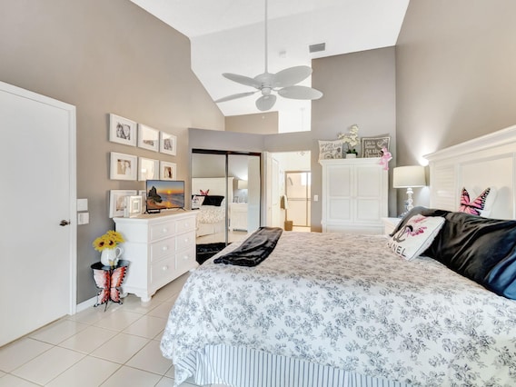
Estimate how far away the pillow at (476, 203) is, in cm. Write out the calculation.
Endpoints: (460, 195), (496, 195)
Physical size: about 26.5 cm
Size in pixels = 496 - 460 = 36 px
Focal length: about 250 px
Depth = focal length * physical size / size in pixels = 250 * 26.5 / 36 = 184.0 cm
